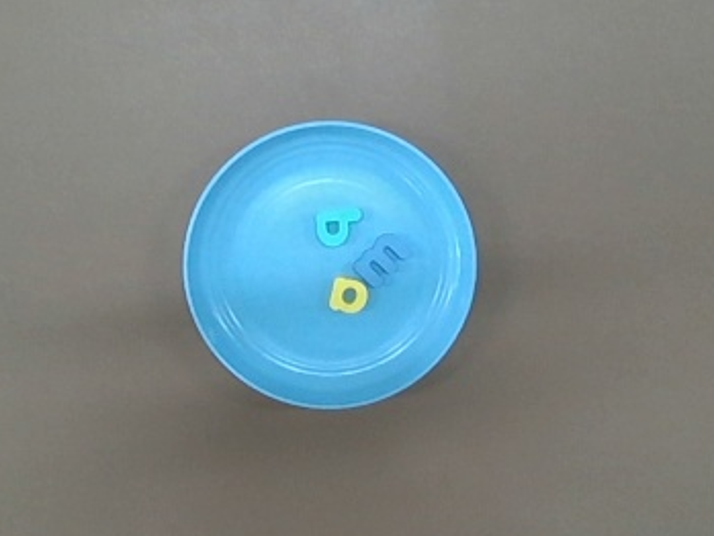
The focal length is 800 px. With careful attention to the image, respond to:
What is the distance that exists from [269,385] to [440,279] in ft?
0.46

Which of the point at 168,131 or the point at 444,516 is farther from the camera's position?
the point at 444,516

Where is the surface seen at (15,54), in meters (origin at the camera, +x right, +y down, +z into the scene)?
(-0.232, -0.145, 0.523)

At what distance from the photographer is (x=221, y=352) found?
0.54 m

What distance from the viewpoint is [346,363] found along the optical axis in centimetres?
55.9

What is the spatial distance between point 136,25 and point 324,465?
13.25 inches

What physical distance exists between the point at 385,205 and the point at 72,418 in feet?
0.89

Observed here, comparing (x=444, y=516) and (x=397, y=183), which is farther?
(x=444, y=516)

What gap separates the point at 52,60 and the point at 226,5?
12.4cm

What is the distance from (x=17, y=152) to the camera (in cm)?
53.3

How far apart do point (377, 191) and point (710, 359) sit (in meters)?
0.27

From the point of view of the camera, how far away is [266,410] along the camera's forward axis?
571 millimetres

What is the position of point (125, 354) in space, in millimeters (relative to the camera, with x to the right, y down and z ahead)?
(-166, 62, 559)

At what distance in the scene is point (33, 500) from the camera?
0.57 m

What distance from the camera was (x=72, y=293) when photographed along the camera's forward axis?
1.804 ft

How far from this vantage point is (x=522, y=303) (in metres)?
0.57

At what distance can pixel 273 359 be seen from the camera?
55.3 cm

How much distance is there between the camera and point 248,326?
1.803ft

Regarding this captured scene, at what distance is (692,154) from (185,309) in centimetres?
37.1

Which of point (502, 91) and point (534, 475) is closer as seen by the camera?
point (502, 91)

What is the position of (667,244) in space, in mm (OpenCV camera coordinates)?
(219, -17, 571)
